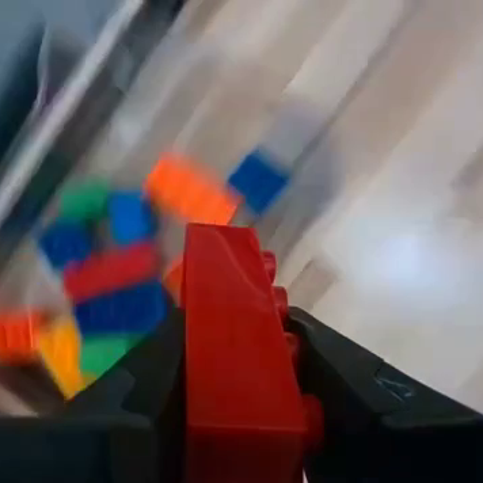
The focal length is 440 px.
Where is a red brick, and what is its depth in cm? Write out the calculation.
Location: (227, 338)
Endpoints: (185, 357), (291, 355)
Apparent size = √((291 − 185)² + (357 − 355)²) = 106 px
Actual size ≈ 1.9 cm
Depth = focal length × actual size / apparent size = 440 × 1.9 / 106 = 7.9 cm
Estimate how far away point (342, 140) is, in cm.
31.5
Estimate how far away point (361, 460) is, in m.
0.062
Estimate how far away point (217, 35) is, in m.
0.327
